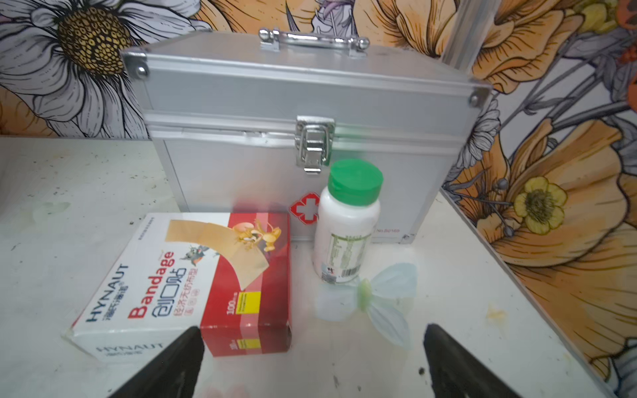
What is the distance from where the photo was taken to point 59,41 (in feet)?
1.101

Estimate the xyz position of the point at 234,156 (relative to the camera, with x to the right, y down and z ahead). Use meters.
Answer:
(-0.065, -0.039, 0.184)

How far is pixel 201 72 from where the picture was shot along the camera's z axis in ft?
0.483

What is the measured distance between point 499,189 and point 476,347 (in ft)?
0.803

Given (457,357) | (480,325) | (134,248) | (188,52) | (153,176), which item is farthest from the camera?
(153,176)

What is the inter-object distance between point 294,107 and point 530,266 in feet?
1.145

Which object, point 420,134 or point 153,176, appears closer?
point 420,134

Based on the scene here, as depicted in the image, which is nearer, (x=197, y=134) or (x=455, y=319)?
(x=197, y=134)

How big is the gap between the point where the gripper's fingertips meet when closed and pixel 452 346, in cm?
5.1

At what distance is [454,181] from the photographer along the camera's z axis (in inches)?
16.50

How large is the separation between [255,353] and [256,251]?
0.070m

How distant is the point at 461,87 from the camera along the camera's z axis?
16.0cm

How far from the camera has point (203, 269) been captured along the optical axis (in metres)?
0.167

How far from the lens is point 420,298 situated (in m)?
0.212

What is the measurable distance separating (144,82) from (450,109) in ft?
0.715

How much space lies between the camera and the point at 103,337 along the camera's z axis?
0.134 m

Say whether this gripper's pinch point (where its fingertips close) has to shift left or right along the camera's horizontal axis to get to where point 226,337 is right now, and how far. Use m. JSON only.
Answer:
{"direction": "left", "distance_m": 0.057}

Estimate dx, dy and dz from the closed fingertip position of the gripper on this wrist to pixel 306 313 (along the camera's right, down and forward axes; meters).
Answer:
(-0.006, 0.034, 0.098)

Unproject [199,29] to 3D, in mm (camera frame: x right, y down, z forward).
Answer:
(-176, -259, 345)

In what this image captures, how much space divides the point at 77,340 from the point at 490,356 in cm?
29.4

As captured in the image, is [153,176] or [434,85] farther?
[153,176]

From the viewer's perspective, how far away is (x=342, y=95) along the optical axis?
0.523 feet

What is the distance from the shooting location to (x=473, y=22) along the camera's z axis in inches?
13.83

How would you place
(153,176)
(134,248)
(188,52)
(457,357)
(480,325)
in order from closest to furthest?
(457,357) < (188,52) < (134,248) < (480,325) < (153,176)

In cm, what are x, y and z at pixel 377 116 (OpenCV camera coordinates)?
(4.9, -6.4, 17.0)

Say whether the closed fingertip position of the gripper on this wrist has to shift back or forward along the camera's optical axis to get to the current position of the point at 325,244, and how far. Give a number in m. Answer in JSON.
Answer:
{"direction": "forward", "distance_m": 0.092}

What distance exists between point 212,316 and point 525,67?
0.448m
